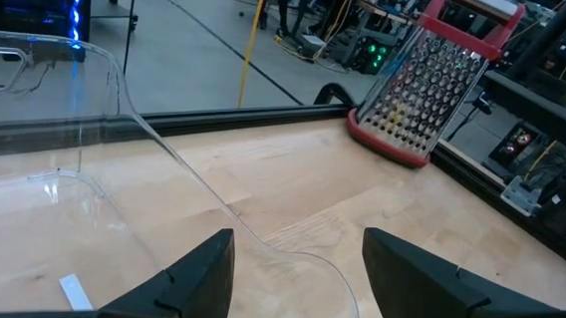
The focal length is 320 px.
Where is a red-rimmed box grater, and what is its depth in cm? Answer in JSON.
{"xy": [397, 124], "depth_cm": 50.6}
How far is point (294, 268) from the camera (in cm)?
28.0
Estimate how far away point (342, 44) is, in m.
4.48
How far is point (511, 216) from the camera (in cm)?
52.6
